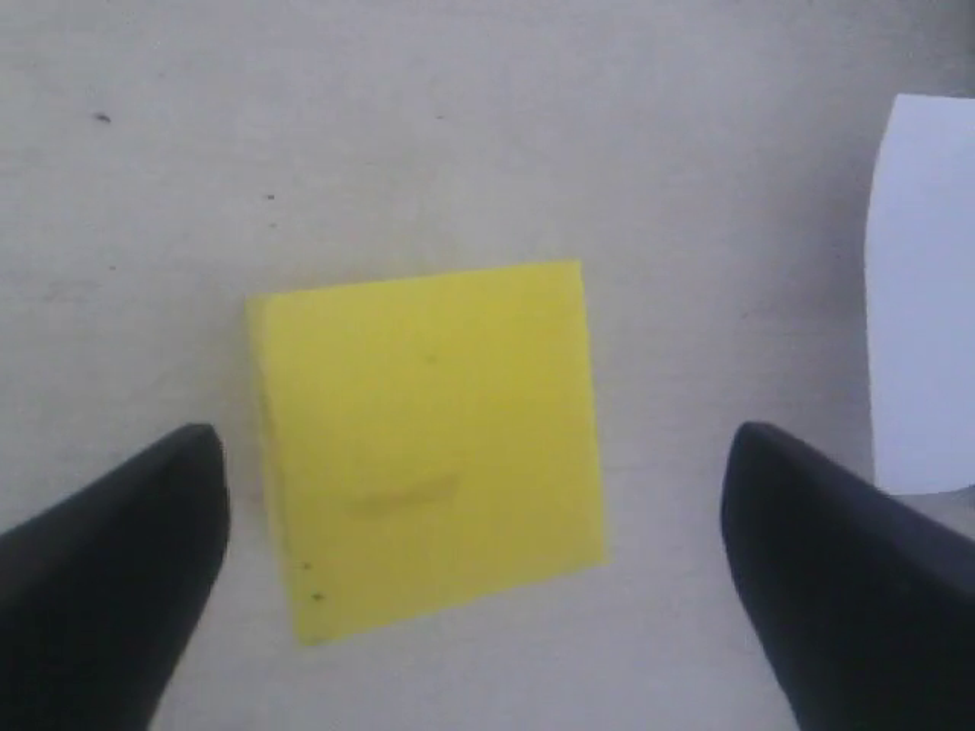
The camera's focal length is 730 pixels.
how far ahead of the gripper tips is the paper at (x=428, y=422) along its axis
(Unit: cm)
Still 1 cm.
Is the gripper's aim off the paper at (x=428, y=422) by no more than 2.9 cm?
yes
